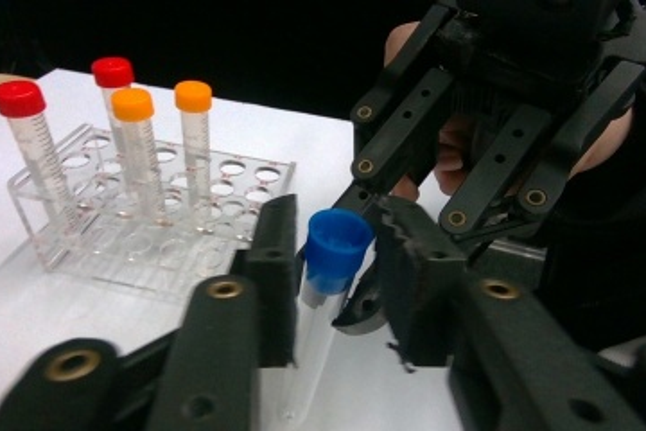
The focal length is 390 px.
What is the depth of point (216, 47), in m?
0.976
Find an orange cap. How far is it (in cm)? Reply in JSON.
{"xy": [191, 90], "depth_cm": 22.3}
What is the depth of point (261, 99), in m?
1.019
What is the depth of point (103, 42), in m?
1.105
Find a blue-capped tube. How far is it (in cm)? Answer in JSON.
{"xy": [340, 237], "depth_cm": 10.2}
